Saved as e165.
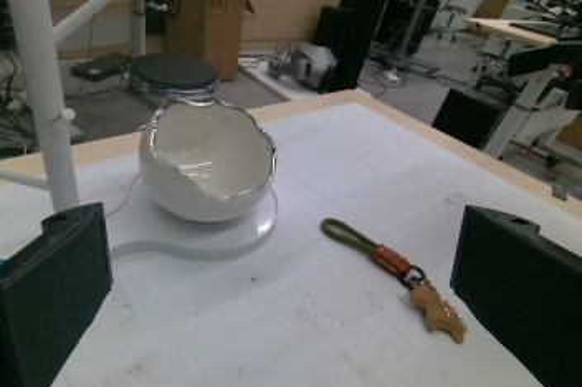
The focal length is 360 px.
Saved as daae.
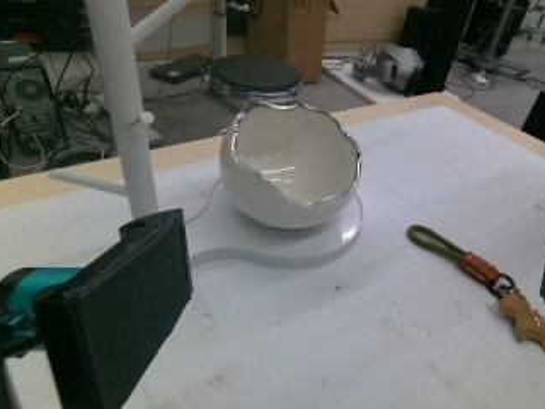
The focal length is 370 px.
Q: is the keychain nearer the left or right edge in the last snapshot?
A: right
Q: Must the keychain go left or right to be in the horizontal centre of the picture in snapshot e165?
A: left
